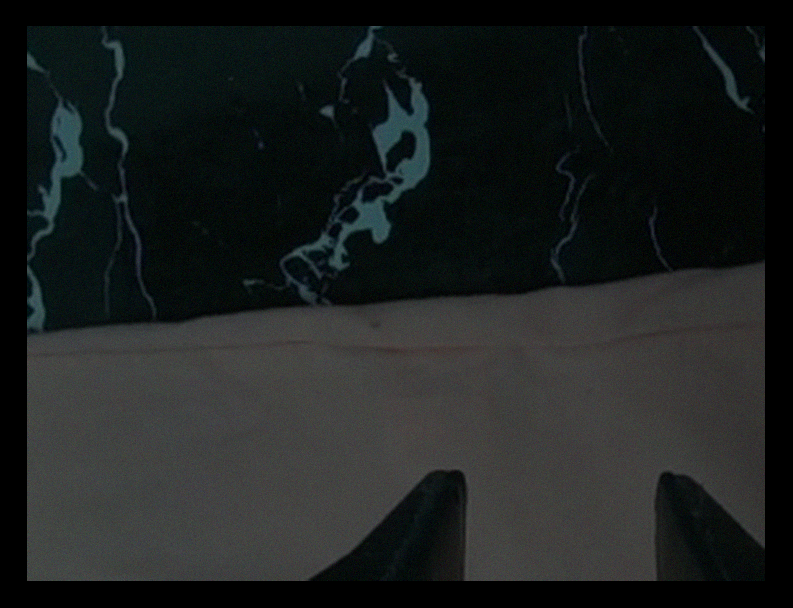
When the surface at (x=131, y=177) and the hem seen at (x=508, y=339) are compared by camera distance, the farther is the surface at (x=131, y=177).
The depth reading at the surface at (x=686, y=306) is 235 mm.
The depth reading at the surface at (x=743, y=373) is 230 mm.
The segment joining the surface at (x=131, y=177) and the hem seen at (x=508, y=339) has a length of 120 mm.
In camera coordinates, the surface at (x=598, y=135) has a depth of 240 mm.
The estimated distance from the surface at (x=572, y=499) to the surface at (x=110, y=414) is 144 mm.
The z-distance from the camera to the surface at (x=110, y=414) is 316 mm.
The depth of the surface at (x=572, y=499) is 254 mm.
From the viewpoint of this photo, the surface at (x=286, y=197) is 281 mm away.
